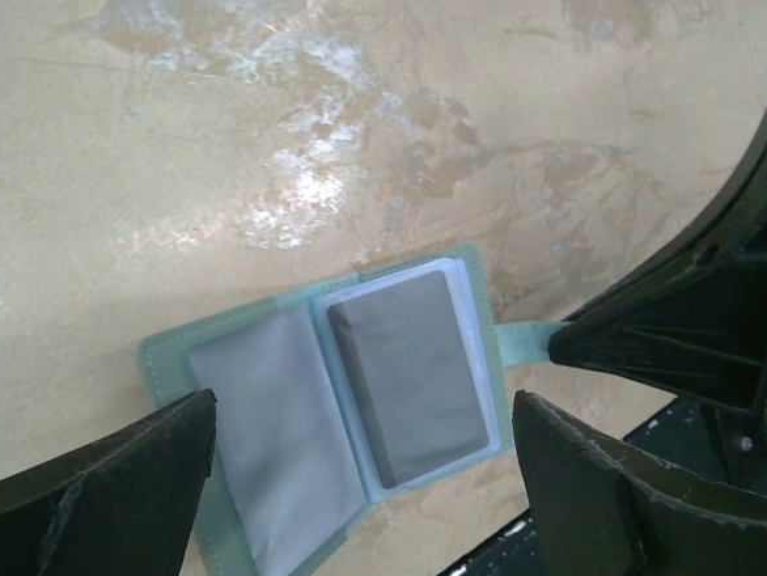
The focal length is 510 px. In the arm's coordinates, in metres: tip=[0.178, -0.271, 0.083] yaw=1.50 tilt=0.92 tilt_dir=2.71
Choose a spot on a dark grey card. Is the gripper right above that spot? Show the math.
Dark grey card: pixel (398, 333)
Spot straight below the gripper: (306, 380)
Offset right in the picture ≈ 0.041 m
Offset up in the picture ≈ 0.018 m
Picture right, in the arm's axes = (cos(yaw), sin(yaw)) = (cos(1.50), sin(1.50)) = (0.071, 0.997)
Picture up, in the arm's axes = (-sin(yaw), cos(yaw)) = (-0.997, 0.071)
Move = offset right * picture right + offset up * picture up = 0.041 * (0.071, 0.997) + 0.018 * (-0.997, 0.071) = (-0.015, 0.042) m
Goal = tip + move = (0.178, -0.271) + (-0.015, 0.042) = (0.163, -0.229) m
Distance to move = sqrt((-0.015)^2 + 0.042^2) = 0.045 m
Lined up (within 0.02 m)? 0.045 >= 0.02, so no
